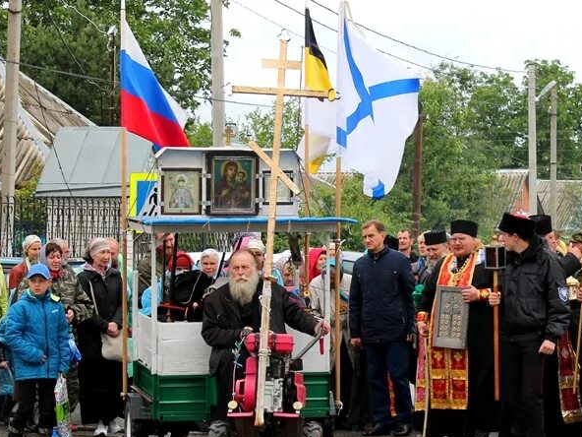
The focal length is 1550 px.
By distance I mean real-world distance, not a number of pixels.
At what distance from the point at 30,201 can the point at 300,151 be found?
1545cm

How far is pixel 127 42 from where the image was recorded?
13087 millimetres

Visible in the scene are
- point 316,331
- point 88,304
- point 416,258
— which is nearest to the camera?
point 316,331

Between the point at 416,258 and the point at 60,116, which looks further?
the point at 60,116

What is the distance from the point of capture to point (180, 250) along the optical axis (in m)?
13.9

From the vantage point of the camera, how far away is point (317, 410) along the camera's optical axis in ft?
37.9

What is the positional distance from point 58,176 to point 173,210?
28348mm

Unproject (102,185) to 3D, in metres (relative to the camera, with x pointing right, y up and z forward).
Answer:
(-4.60, 0.80, 38.21)

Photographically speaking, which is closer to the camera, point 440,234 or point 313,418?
point 313,418

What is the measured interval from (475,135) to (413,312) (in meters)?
58.3

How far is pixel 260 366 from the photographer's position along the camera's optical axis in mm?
10472

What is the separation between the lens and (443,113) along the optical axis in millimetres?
54360

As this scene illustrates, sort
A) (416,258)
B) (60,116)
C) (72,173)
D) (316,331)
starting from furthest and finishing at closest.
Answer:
1. (60,116)
2. (72,173)
3. (416,258)
4. (316,331)

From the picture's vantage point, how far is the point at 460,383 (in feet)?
43.3

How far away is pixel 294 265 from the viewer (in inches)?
533

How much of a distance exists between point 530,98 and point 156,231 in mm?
31863

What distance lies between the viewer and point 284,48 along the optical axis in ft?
37.8

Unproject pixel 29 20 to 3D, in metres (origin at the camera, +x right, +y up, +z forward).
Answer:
(-9.24, 7.02, 55.59)

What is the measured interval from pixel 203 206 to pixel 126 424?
1.85 metres

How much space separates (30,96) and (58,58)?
3.87m

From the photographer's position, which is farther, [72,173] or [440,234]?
[72,173]

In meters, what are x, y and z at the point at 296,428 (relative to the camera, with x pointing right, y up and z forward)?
(0.04, -1.43, 10.59)

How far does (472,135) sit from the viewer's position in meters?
65.1
